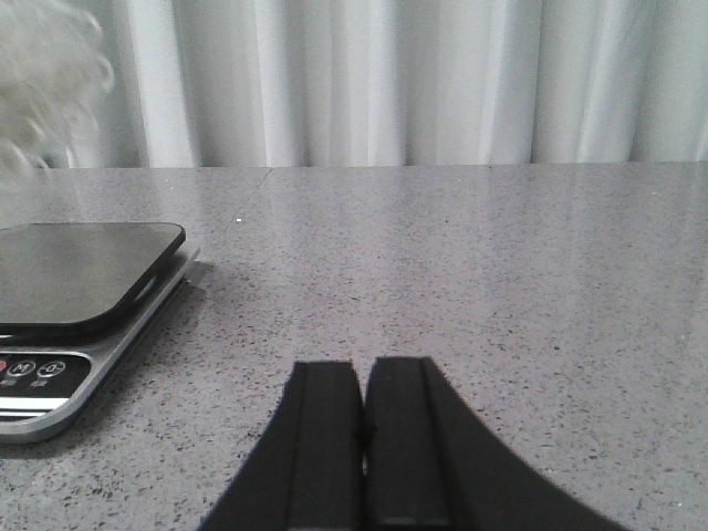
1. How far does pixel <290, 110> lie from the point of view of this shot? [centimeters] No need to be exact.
Roughly 69cm.
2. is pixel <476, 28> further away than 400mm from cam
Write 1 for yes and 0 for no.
1
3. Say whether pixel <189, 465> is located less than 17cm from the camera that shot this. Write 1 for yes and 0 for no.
0
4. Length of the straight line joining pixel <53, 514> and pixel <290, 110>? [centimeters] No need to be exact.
Roughly 56cm.
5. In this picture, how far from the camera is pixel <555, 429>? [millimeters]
Estimated at 249mm.
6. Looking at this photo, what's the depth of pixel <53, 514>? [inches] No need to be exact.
8in, roughly.
